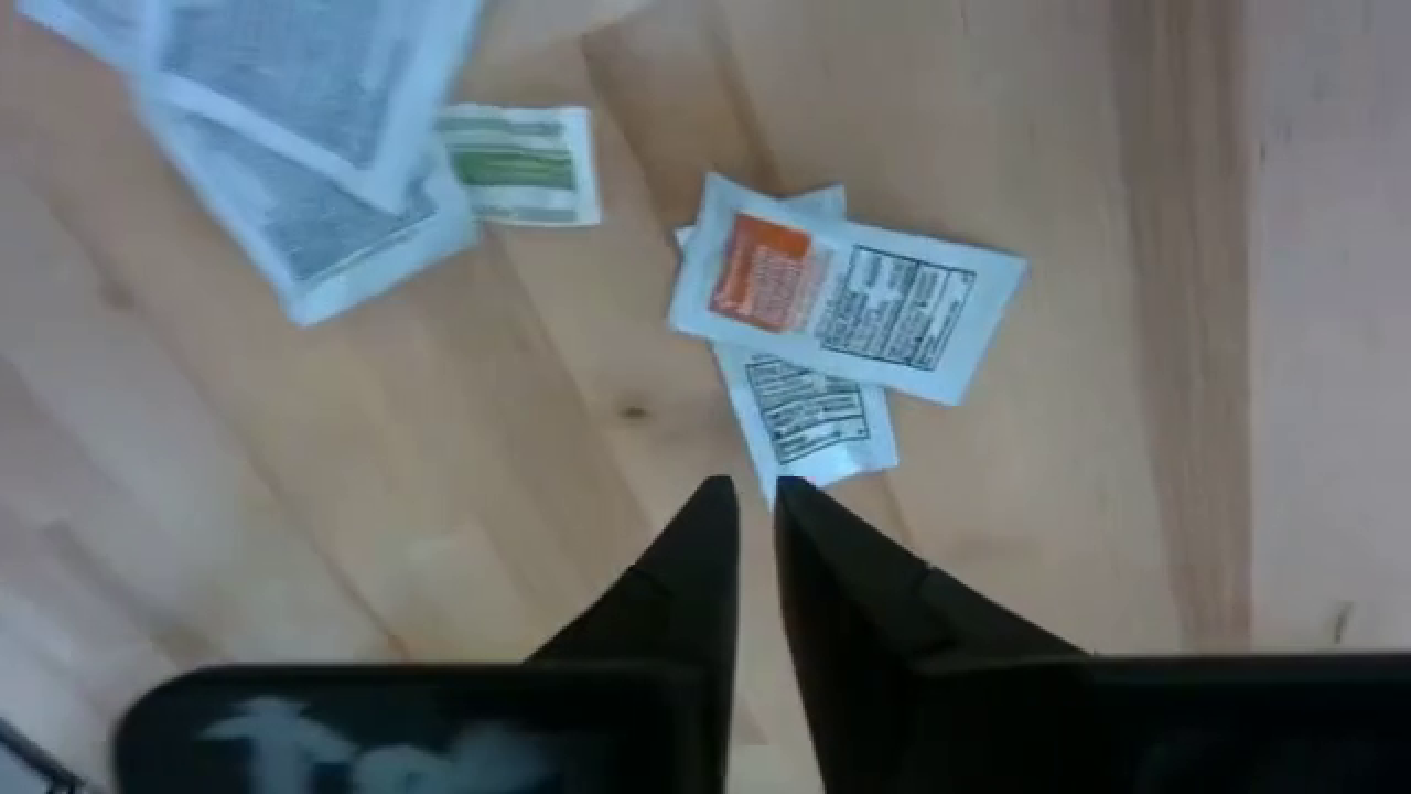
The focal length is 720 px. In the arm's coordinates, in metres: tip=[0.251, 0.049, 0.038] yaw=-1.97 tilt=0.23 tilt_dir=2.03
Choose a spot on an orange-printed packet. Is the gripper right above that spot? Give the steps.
Orange-printed packet: at (854, 298)
Going straight down, the gripper lands at: (786, 374)
Error right in the picture ≈ 0.012 m
Error up in the picture ≈ 0.018 m
Picture right, in the arm's axes = (cos(yaw), sin(yaw)) = (cos(-1.97), sin(-1.97)) = (-0.389, -0.921)
Picture up, in the arm's axes = (-sin(yaw), cos(yaw)) = (0.921, -0.389)
Move = error right × picture right + error up × picture up = 0.012 × (-0.389, -0.921) + 0.018 × (0.921, -0.389) = (0.012, -0.018) m
New position = tip + move = (0.251, 0.049) + (0.012, -0.018) = (0.263, 0.031) m
Length of the move = √(0.012² + (-0.018)²) = 0.022 m
Lined up (within 0.02 m)? 0.022 ≥ 0.02, so no
